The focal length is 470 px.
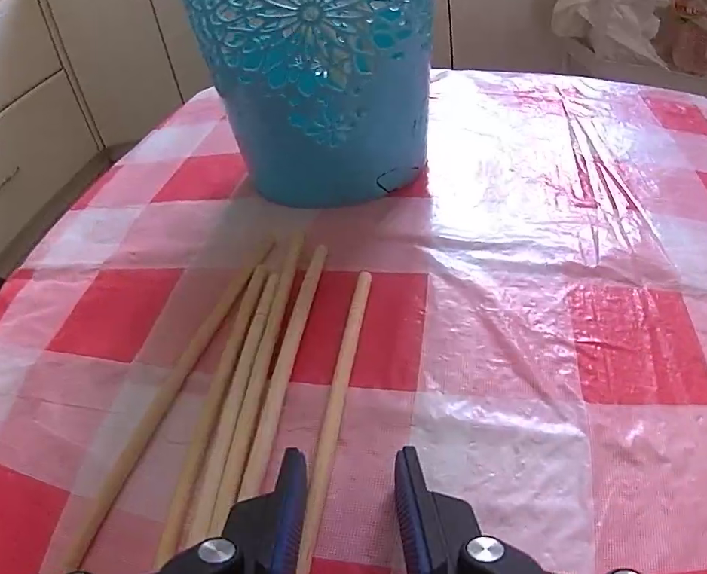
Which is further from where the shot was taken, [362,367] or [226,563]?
[362,367]

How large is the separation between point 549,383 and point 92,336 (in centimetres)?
18.7

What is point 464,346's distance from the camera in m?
0.157

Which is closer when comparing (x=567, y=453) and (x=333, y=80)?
(x=567, y=453)

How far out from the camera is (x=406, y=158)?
226 mm

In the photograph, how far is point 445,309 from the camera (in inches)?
6.73

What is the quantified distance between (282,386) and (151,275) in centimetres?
10.2

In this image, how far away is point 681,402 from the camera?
125 mm

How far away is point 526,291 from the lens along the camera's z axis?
17.2 centimetres

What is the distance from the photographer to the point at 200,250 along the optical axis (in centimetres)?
21.8

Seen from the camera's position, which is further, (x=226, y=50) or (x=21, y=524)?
(x=226, y=50)

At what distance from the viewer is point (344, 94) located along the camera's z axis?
186 millimetres

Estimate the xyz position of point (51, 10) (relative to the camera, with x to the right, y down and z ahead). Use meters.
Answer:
(-0.889, -0.878, 0.991)

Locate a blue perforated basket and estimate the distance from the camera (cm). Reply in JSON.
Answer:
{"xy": [319, 35], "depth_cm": 16.4}

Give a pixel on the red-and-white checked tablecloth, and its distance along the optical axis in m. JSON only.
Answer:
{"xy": [650, 337], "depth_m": 0.148}

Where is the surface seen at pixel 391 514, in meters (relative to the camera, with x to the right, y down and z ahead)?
(0.011, 0.062, 0.116)

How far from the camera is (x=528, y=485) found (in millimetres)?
115

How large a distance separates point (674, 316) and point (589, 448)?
0.076 meters

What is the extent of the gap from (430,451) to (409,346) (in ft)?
0.137
